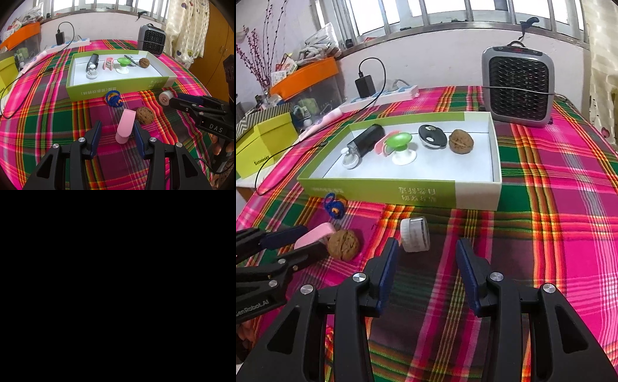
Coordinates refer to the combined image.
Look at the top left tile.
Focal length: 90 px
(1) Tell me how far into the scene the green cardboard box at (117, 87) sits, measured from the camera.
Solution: 15.2 centimeters.
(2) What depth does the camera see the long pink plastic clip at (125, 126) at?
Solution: 10.7 centimeters.
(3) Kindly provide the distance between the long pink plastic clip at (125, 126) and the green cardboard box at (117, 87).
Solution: 7.0 centimeters.
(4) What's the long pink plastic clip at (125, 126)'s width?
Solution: 1.8 centimeters.
